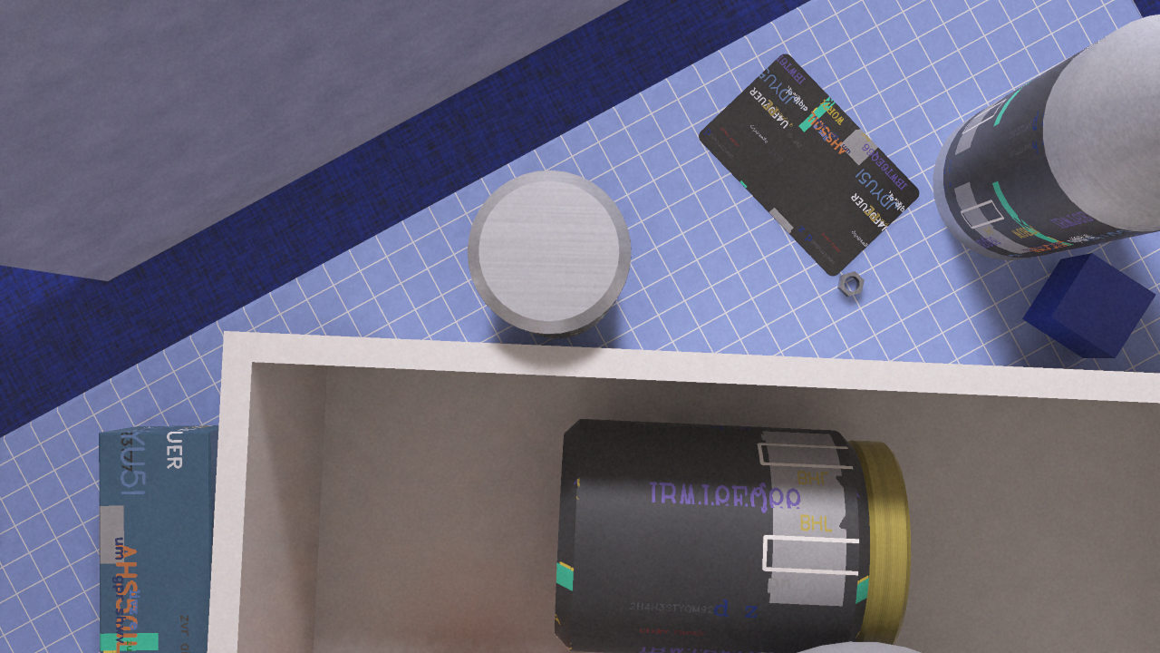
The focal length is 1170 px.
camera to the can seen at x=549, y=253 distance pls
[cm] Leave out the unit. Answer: 37.6
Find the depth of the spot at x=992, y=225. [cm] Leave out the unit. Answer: 46.3
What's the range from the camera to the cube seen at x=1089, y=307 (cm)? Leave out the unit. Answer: 47.9
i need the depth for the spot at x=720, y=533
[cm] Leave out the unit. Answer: 41.7
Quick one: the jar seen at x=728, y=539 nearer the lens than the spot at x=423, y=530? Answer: yes
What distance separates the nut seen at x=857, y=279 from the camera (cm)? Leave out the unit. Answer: 50.6
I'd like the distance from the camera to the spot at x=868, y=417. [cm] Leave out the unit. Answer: 50.6
